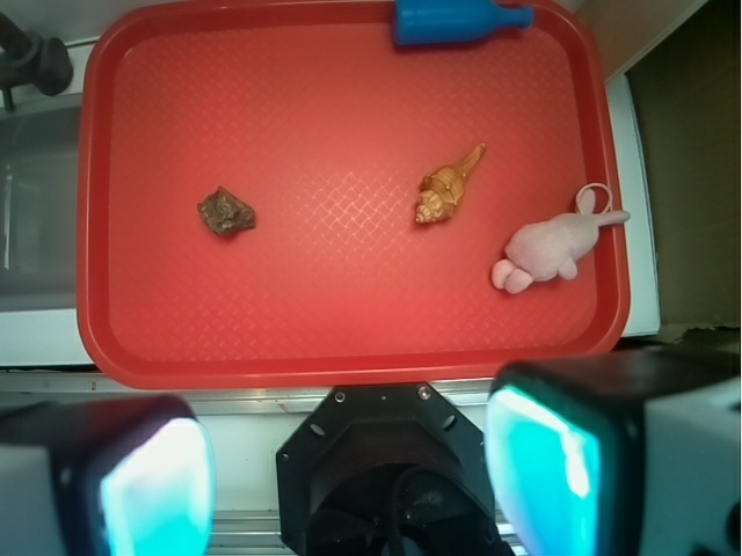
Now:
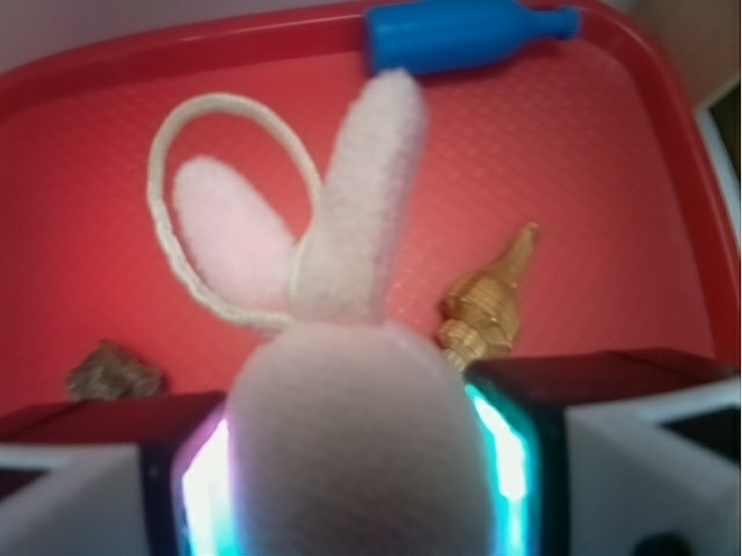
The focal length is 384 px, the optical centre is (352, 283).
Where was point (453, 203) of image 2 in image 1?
[436, 127]
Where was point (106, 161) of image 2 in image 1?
[218, 79]
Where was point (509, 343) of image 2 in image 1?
[455, 202]
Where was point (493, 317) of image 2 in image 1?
[447, 186]
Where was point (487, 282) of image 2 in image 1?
[448, 169]
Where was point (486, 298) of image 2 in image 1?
[445, 176]
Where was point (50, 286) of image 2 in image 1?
[180, 154]
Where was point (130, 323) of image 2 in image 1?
[233, 180]
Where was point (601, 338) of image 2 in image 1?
[516, 218]
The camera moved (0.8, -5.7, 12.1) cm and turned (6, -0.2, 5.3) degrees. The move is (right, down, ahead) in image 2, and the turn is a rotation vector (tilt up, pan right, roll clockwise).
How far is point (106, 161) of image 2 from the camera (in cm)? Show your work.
In image 1: (218, 79)
Lens distortion: too large to triangulate
Depth ≈ 18.6 cm
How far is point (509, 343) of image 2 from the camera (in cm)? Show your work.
In image 1: (455, 202)
Lens distortion: small
Corrected for the turn = (455, 202) rotated by (-6, 0.2, -5.3) degrees = (449, 234)
Disparity in y = 234 − 343 = -109 px
Pixels from centre = 234 − 283 = -49 px
Depth = (focal length × move down − pixels from centre × move ahead) ÷ disparity = (384 × (-5.7) − (-49) × 12.1) ÷ (-109) = (-2188.8 − (-592.9)) ÷ (-109) = -1595.9 ÷ (-109) = 14.6 cm
